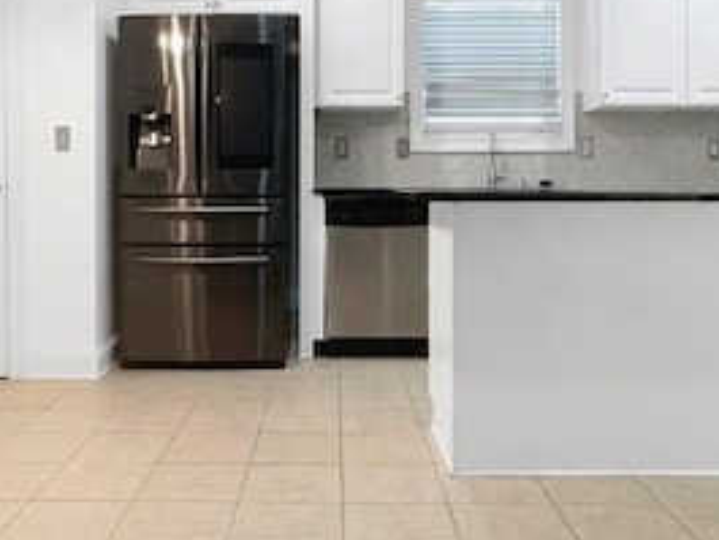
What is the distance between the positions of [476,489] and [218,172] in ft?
8.38

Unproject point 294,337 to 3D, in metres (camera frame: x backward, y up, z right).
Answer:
(-5.42, -0.36, -0.35)

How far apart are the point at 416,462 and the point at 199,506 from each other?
0.80 metres

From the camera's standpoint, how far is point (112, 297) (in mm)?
5105

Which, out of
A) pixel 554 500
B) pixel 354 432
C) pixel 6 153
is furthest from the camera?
pixel 6 153

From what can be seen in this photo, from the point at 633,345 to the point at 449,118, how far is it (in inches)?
126

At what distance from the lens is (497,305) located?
10.1ft

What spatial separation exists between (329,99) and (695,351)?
3035 millimetres

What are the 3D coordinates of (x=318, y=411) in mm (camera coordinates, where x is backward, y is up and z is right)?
(-4098, -573, -169)

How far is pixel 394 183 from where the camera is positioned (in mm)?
5995

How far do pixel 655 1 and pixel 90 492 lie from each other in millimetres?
4220

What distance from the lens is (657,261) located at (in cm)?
309

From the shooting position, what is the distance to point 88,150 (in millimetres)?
4762

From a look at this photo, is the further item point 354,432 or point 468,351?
point 354,432

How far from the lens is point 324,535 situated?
253cm

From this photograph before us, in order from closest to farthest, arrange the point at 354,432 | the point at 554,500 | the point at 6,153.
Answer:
the point at 554,500 < the point at 354,432 < the point at 6,153

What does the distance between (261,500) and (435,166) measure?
138 inches

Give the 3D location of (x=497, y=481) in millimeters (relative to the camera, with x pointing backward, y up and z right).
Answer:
(-3042, -632, 409)

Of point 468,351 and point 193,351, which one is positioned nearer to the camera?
point 468,351

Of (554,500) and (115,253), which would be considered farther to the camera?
(115,253)

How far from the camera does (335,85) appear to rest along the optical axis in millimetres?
5642

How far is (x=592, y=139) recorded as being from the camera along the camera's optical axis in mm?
6055

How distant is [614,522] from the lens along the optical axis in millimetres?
2667
